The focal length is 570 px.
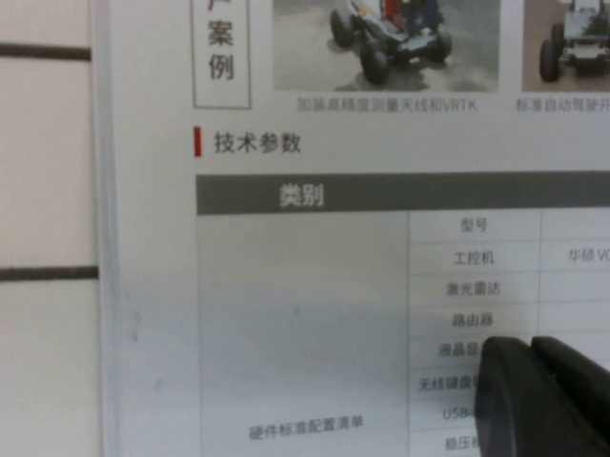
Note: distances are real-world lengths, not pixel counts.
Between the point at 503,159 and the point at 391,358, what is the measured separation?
5.2 centimetres

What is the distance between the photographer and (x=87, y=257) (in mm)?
125

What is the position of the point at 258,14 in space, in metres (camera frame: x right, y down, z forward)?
(-0.009, -0.047, 0.123)

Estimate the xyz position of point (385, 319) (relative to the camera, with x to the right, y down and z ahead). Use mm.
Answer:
(19, 19, 128)

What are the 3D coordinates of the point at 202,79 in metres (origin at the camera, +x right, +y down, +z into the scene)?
(-0.021, -0.033, 0.122)

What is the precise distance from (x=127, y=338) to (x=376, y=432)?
0.190ft

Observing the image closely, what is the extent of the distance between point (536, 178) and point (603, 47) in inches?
1.35

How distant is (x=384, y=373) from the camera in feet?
0.420

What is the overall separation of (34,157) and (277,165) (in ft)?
0.168

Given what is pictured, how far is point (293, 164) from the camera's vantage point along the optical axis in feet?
0.408

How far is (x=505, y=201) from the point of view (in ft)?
0.430

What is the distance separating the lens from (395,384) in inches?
5.06

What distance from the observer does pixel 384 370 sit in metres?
0.128

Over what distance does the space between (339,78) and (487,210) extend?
44 mm

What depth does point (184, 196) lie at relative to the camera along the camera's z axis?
121 mm

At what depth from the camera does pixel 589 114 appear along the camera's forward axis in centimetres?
13.3

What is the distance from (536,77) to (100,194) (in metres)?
0.099

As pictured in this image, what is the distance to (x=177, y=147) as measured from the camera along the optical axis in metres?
0.121
